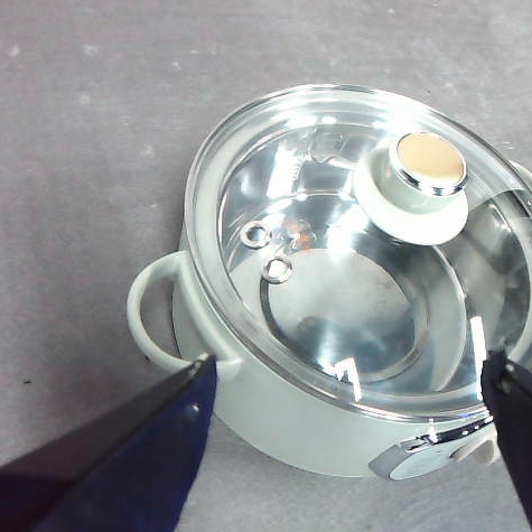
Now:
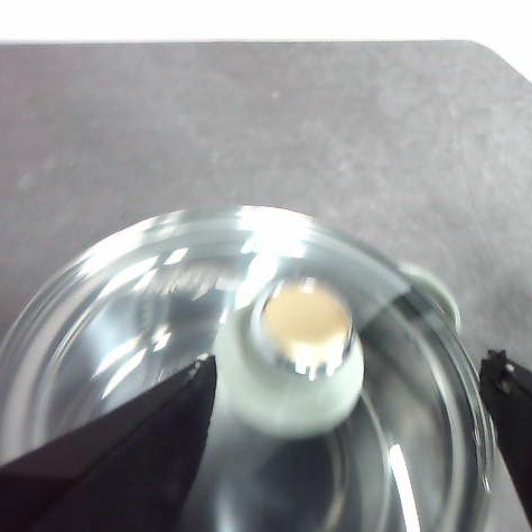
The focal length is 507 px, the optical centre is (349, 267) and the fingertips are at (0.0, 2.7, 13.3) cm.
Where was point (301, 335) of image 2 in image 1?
[424, 170]
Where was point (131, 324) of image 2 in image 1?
[290, 165]
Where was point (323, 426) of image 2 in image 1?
[429, 239]
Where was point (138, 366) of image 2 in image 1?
[287, 207]
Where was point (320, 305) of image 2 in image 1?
[443, 151]
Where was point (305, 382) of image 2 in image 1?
[421, 207]
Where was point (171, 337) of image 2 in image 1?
[308, 197]
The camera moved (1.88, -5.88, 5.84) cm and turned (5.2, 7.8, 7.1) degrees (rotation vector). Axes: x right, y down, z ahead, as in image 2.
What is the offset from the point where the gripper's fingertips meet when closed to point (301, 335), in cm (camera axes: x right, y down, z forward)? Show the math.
In image 1: (424, 170)
Lens distortion: small
With the camera's turn undone = (424, 170) rotated by (-5.2, -7.8, -7.1) degrees = (345, 214)
Disparity in y = 214 - 335 = -121 px
Pixels from centre = 214 - 267 = -53 px
Depth = (focal length × move down - pixels from centre × move ahead) / disparity = (507 × (-5.88) - (-53) × 5.84) / (-121) = (-2981.16 - (-309.52)) / (-121) = -2671.64 / (-121) = 22.1 cm
Right of the camera = (x - centre x) × depth / focal length = (301 - 349) × 22.1 / 507 = -2.1 cm
Down from the camera = (y - centre y) × depth / focal length = (335 - 267) × 22.1 / 507 = 3.0 cm
Offset = (right, down, depth) - fingertips = (-2.1, 3.0, 22.1) - (0.0, 2.7, 13.3) = (-2.1, 0.3, 8.8) cm
Between the fingers? no
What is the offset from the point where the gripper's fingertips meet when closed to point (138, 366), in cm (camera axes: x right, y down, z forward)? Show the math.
In image 1: (287, 207)
Lens distortion: small
With the camera's turn undone = (287, 207) rotated by (-5.2, -7.8, -7.1) degrees = (212, 265)
Disparity in y = 265 - 366 = -101 px
Pixels from centre = 265 - 267 = -2 px
Depth = (focal length × move down - pixels from centre × move ahead) / disparity = (507 × (-5.88) - (-2) × 5.84) / (-101) = (-2981.16 - (-11.68)) / (-101) = -2969.48 / (-101) = 29.4 cm
Right of the camera = (x - centre x) × depth / focal length = (138 - 349) × 29.4 / 507 = -12.2 cm
Down from the camera = (y - centre y) × depth / focal length = (366 - 267) × 29.4 / 507 = 5.7 cm
Offset = (right, down, depth) - fingertips = (-12.2, 5.7, 29.4) - (0.0, 2.7, 13.3) = (-12.2, 3.0, 16.1) cm
Between the fingers? no
